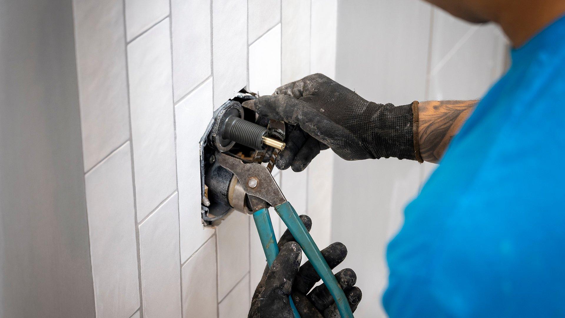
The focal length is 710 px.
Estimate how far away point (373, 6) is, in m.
1.098
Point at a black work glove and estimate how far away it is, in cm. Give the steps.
Pixel: (338, 122)
Opposite edges: (243, 104), (416, 138)
Apparent size = √((416 - 243)² + (138 - 104)²) = 176 px
Actual size ≈ 21.1 cm
Depth = focal length · actual size / apparent size = 710 · 21.1 / 176 = 85.1 cm
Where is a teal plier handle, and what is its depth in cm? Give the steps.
Pixel: (306, 248)
Opposite edges: (264, 209), (352, 317)
Apparent size = √((352 - 264)² + (317 - 209)²) = 139 px
Actual size ≈ 15.9 cm
Depth = focal length · actual size / apparent size = 710 · 15.9 / 139 = 81.2 cm
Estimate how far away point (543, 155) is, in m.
0.505
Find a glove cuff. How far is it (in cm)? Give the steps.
Pixel: (416, 130)
Opposite edges: (414, 101), (418, 162)
Apparent size = √((418 - 414)² + (162 - 101)²) = 61 px
Actual size ≈ 7.3 cm
Depth = focal length · actual size / apparent size = 710 · 7.3 / 61 = 85.0 cm
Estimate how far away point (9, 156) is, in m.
0.677
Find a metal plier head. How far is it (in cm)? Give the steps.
Pixel: (253, 179)
Opposite edges: (217, 152), (285, 201)
Apparent size = √((285 - 217)² + (201 - 152)²) = 84 px
Actual size ≈ 9.7 cm
Depth = focal length · actual size / apparent size = 710 · 9.7 / 84 = 82.0 cm
